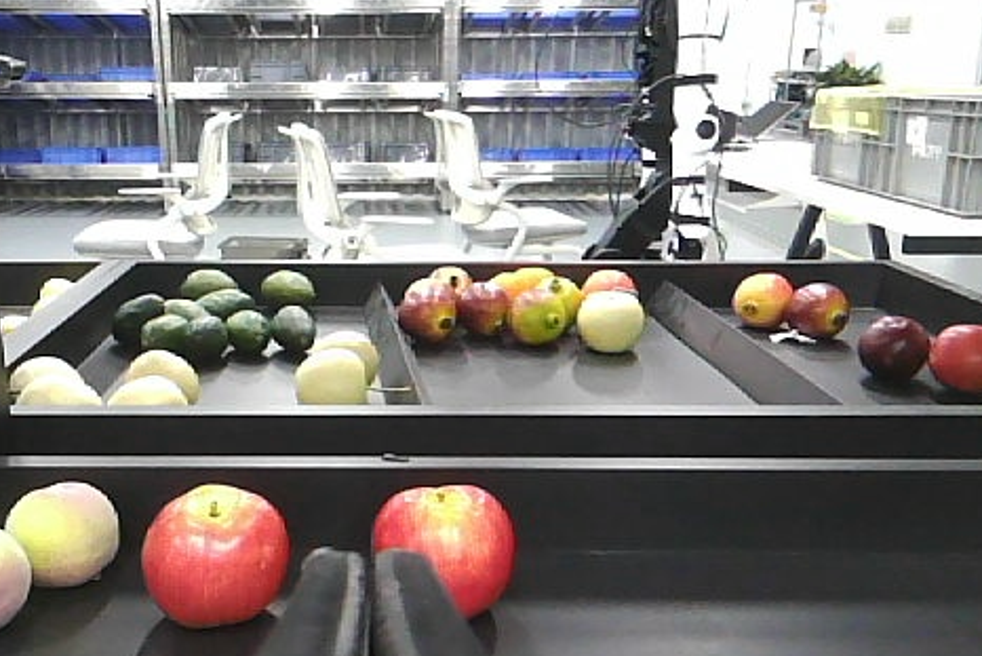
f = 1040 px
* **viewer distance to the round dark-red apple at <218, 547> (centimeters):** 67.3
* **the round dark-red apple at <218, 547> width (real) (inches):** 3.9
